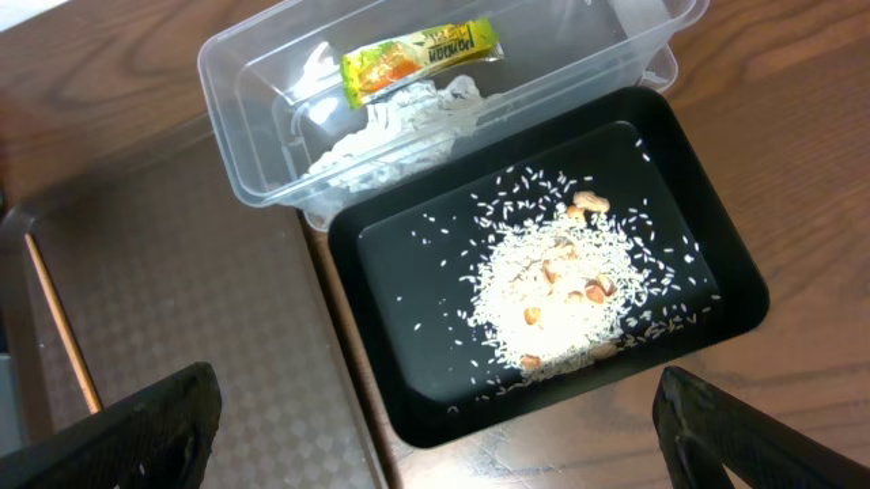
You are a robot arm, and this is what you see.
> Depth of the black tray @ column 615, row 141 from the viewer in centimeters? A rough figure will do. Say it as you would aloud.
Thirty-five centimetres.
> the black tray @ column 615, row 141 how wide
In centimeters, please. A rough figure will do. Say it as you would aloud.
Twenty-seven centimetres.
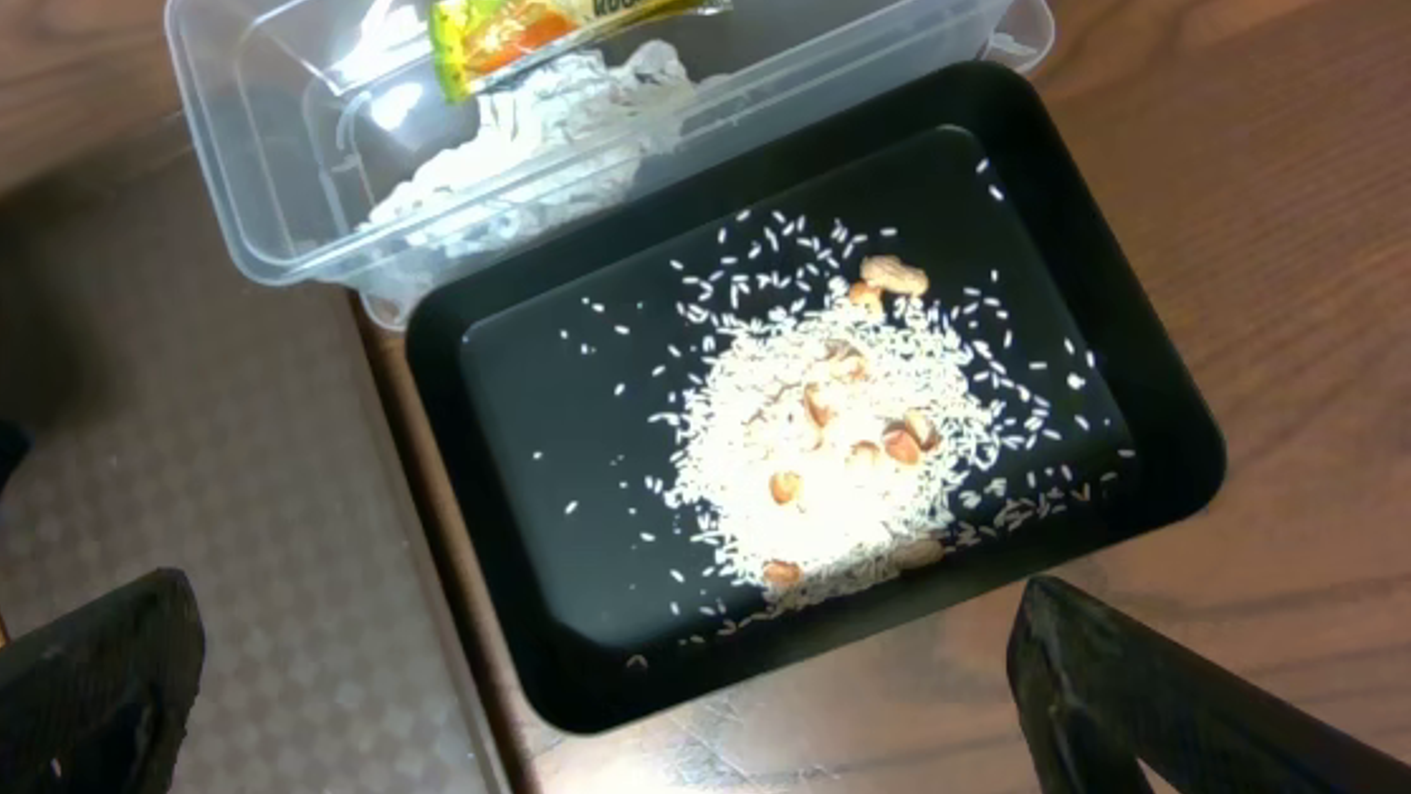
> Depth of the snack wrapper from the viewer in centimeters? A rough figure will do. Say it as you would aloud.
Thirty-six centimetres.
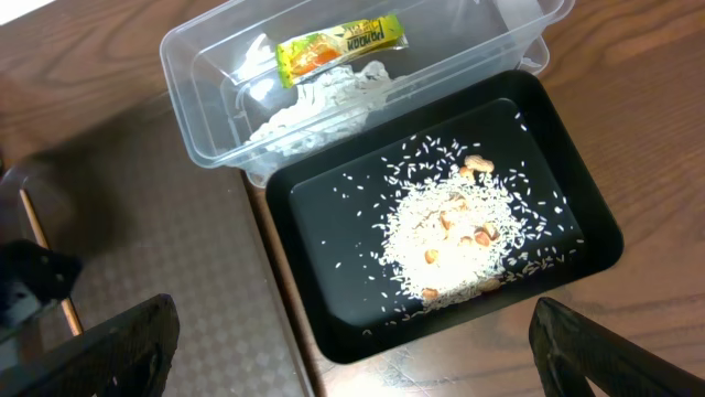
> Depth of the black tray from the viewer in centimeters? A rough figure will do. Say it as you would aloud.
Thirty-six centimetres.
